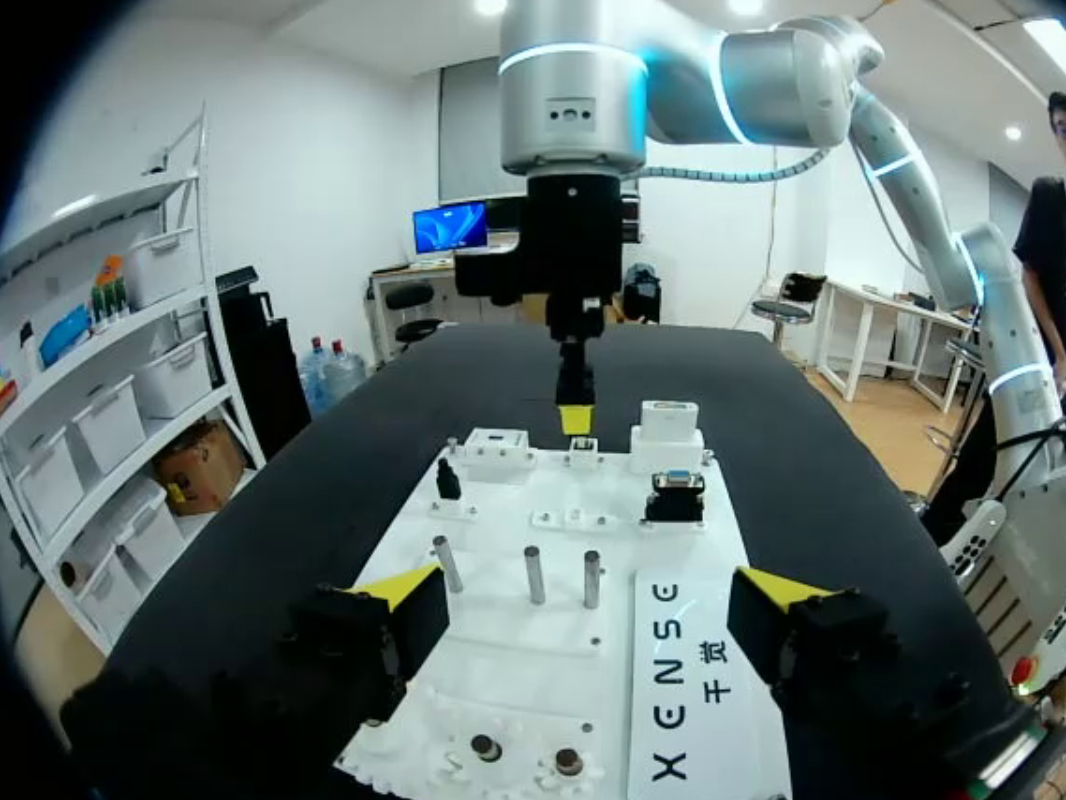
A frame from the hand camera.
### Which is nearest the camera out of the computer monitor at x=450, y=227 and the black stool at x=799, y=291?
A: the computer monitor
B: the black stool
B

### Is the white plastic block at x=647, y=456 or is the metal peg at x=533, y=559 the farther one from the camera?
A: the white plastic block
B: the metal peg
A

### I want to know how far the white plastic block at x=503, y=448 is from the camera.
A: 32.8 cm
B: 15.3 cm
A

